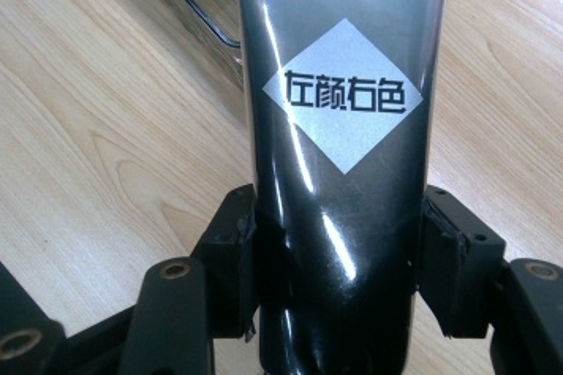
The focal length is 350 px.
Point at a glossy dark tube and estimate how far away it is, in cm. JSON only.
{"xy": [340, 56], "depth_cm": 7.2}
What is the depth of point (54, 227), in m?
0.227
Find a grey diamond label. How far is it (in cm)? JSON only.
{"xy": [345, 95], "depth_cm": 7.2}
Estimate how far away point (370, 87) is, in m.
0.072
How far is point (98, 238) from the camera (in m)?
0.224
